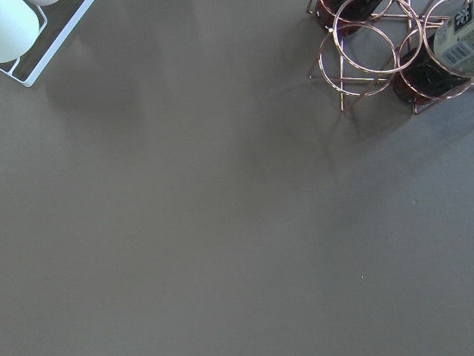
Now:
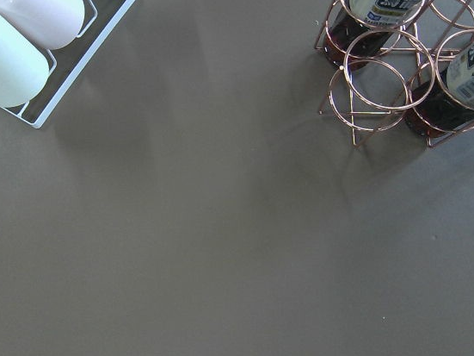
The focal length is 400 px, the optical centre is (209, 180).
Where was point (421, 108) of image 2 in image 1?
[408, 73]
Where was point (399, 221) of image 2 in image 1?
[382, 186]
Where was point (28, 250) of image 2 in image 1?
[21, 206]
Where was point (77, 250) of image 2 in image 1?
[69, 207]
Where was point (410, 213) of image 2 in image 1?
[393, 178]
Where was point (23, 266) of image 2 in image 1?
[16, 222]
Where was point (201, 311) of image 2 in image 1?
[188, 267]
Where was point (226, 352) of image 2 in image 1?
[211, 305]
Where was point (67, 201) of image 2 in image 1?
[58, 159]
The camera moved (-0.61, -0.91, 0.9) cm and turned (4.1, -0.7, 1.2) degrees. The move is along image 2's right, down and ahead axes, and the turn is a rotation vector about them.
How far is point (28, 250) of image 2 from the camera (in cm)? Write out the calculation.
Match in image 1: (21, 206)
Lens distortion: small
With the camera's turn undone = (21, 206) rotated by (-4.1, 0.7, -1.2) degrees = (26, 239)
Disparity in y = 239 - 250 = -11 px
Pixels from centre = 239 - 180 = 59 px
Depth = (focal length × move down - pixels from centre × move ahead) / disparity = (400 × (-0.91) - 59 × 0.9) / (-11) = (-364 - 53.1) / (-11) = -417.1 / (-11) = 37.9 cm
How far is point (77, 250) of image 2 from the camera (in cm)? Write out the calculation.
Match in image 1: (69, 207)
Lens distortion: small
With the camera's turn undone = (69, 207) rotated by (-4.1, 0.7, -1.2) degrees = (74, 239)
Disparity in y = 239 - 250 = -11 px
Pixels from centre = 239 - 180 = 59 px
Depth = (focal length × move down - pixels from centre × move ahead) / disparity = (400 × (-0.91) - 59 × 0.9) / (-11) = (-364 - 53.1) / (-11) = -417.1 / (-11) = 37.9 cm
